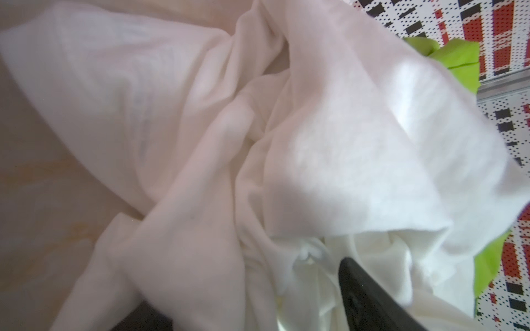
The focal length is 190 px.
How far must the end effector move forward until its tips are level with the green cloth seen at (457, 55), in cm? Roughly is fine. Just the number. 10
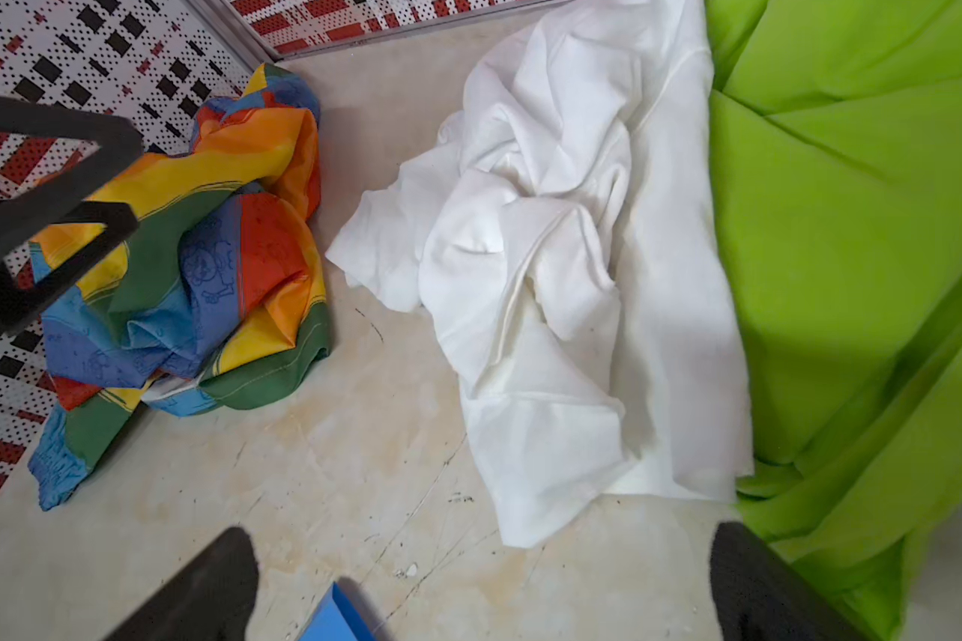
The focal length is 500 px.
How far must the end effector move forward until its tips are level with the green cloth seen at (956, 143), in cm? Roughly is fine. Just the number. 10
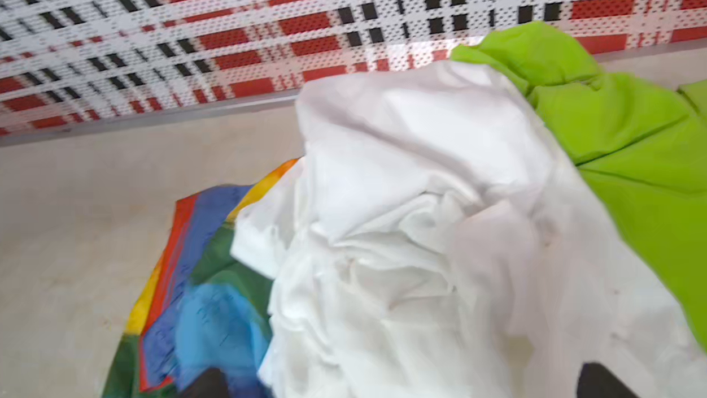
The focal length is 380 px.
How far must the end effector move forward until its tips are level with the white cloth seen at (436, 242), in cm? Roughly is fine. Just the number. 12
